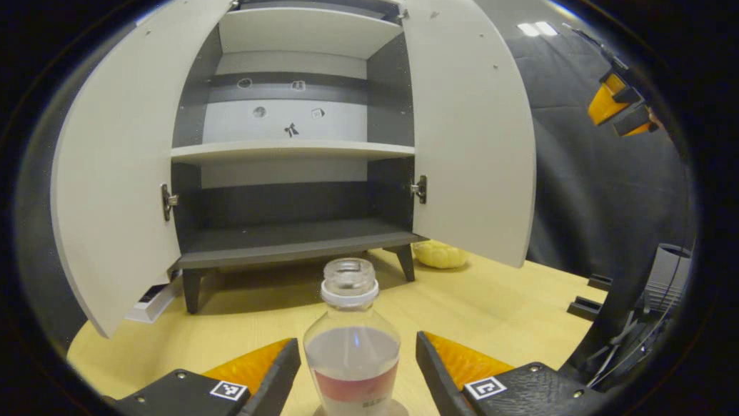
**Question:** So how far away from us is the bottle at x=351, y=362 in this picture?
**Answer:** about 10.5 cm

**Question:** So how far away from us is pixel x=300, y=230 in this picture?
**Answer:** about 52.9 cm

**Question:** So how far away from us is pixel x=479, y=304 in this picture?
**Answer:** about 40.4 cm

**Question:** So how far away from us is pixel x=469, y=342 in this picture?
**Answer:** about 28.7 cm

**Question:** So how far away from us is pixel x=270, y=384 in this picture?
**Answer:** about 7.0 cm

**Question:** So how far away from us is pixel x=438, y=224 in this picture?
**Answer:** about 43.9 cm

